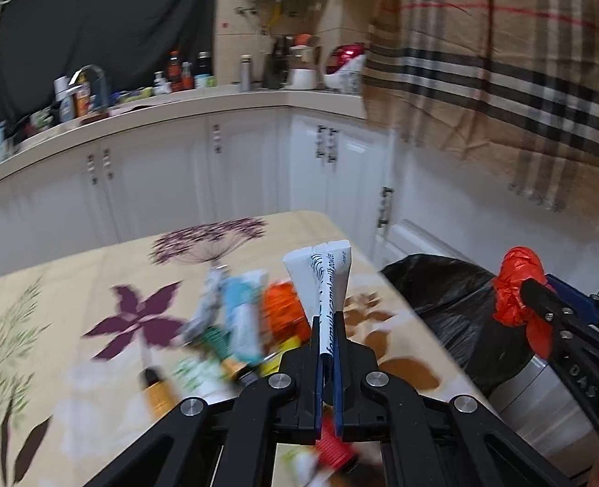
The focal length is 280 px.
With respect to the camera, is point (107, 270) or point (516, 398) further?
point (516, 398)

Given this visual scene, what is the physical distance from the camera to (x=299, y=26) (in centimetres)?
131.4

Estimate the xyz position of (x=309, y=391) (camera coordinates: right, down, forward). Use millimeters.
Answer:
(2, 44, 76)

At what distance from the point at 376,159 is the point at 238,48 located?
118.7 centimetres

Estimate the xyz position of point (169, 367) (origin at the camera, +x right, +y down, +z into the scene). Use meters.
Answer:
(-0.116, 0.105, 0.210)

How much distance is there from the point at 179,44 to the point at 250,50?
1.361 ft

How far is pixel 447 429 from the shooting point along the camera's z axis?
0.183ft

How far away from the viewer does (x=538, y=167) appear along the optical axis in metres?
0.30

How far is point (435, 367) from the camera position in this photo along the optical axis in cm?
20.3

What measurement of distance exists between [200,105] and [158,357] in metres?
0.94

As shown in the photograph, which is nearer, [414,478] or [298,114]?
[414,478]

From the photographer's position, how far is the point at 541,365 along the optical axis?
1.215 ft

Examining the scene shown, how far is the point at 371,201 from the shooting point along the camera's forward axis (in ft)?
2.58

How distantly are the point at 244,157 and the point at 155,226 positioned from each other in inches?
18.43

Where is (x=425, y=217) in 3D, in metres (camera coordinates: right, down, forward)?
(0.297, -0.063, 0.620)

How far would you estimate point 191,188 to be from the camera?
1073mm

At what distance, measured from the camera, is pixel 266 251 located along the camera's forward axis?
357 mm

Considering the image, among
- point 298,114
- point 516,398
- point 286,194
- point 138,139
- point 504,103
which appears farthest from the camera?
point 286,194

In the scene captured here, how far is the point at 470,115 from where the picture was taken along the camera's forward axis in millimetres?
380

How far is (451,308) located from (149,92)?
5.378ft

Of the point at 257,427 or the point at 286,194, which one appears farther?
the point at 286,194

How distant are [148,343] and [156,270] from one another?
0.384 feet

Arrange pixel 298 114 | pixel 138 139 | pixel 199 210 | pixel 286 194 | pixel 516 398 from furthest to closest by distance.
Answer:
pixel 286 194 > pixel 199 210 > pixel 298 114 > pixel 138 139 > pixel 516 398
